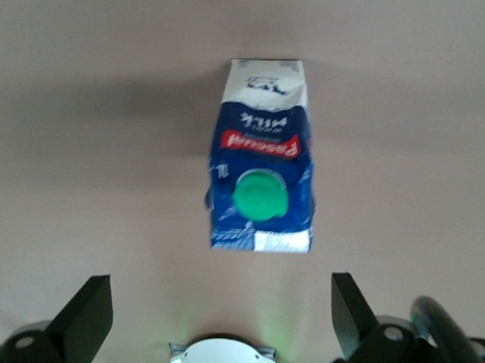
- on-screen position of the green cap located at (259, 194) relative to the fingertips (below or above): above
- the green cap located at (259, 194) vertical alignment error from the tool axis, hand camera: up by 19 millimeters
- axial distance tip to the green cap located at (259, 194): 75 millimeters
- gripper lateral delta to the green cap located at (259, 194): right by 20 millimeters
